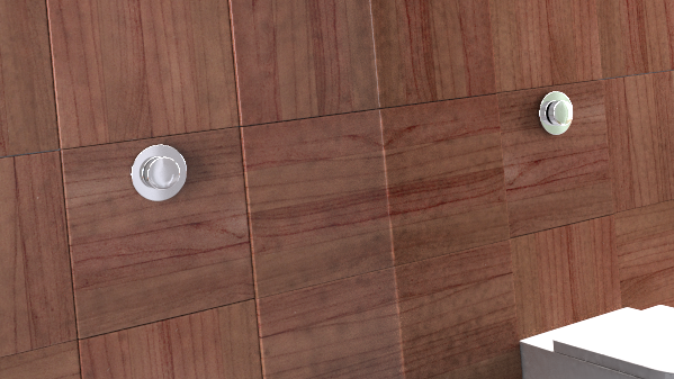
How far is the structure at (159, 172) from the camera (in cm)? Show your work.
Opposite edges: (159, 144), (159, 201)
Actual size ≈ 9.9 cm
Size in the image = 201 - 144 = 57 px
Focal length ≈ 1000 px
Distance from the camera = focal length × actual size / size in the image = 1000 × 9.9 / 57 = 173.7 cm
